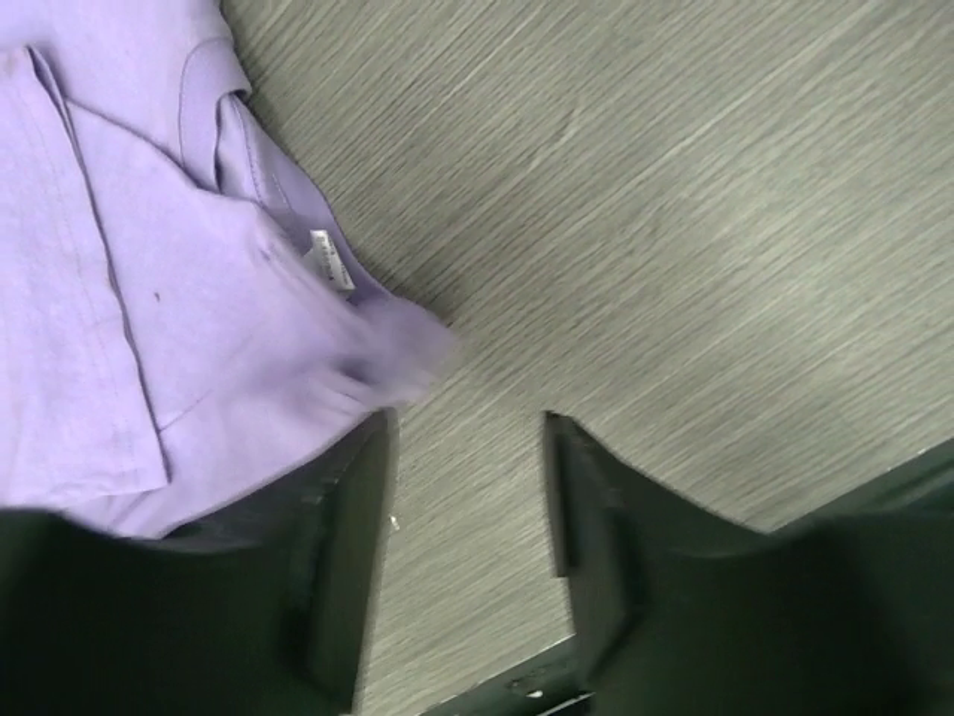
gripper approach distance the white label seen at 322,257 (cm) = 10.2
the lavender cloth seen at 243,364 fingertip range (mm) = 152
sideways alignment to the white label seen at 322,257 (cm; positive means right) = -6.2
